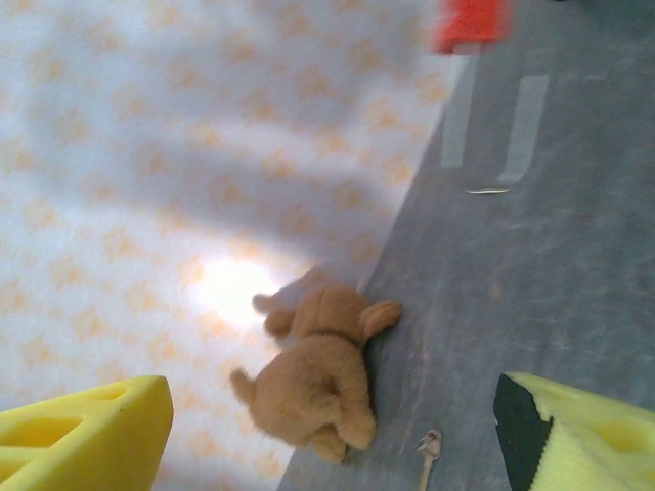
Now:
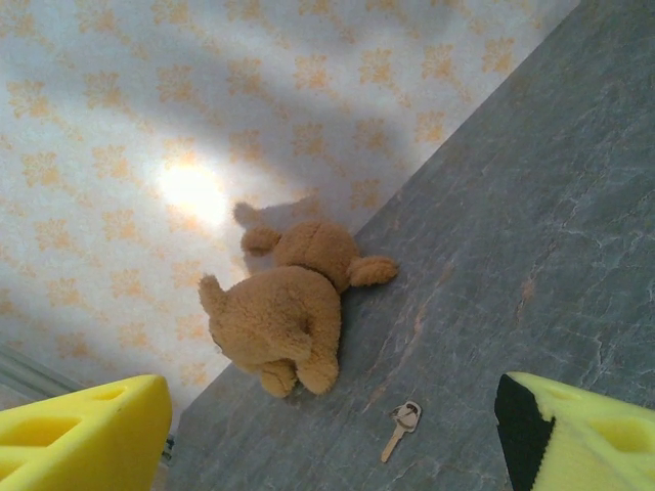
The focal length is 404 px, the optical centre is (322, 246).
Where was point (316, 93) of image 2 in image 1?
[286, 180]
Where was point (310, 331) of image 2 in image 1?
[337, 391]
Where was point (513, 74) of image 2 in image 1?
[450, 98]
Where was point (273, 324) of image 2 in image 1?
[298, 395]
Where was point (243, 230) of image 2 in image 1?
[264, 318]
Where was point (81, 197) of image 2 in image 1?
[124, 335]
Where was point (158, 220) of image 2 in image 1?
[191, 333]
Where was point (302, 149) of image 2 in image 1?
[291, 230]
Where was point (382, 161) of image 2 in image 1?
[365, 214]
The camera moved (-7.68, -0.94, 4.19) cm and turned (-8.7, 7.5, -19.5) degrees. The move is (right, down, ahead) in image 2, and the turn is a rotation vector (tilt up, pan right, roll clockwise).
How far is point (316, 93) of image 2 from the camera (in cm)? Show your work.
Match in image 1: (286, 180)
Lens distortion: small
With the camera's turn undone = (286, 180) rotated by (8.7, -7.5, 19.5) degrees = (267, 96)
Parallax in x = 267 - 316 = -49 px
Pixels from centre = 267 - 322 = -55 px
Depth = (focal length · move right - pixels from centre · move ahead) / parallax = (404 · (-7.68) - (-55) · 4.19) / (-49) = (-3102.72 - (-230.45)) / (-49) = -2872.27 / (-49) = 58.6 cm
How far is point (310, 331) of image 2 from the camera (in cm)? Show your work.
Match in image 1: (337, 391)
Lens distortion: small
With the camera's turn undone = (337, 391) rotated by (8.7, -7.5, 19.5) degrees = (248, 315)
Parallax in x = 248 - 310 = -62 px
Pixels from centre = 248 - 322 = -74 px
Depth = (focal length · move right - pixels from centre · move ahead) / parallax = (404 · (-7.68) - (-74) · 4.19) / (-62) = (-3102.72 - (-310.06)) / (-62) = -2792.66 / (-62) = 45.0 cm
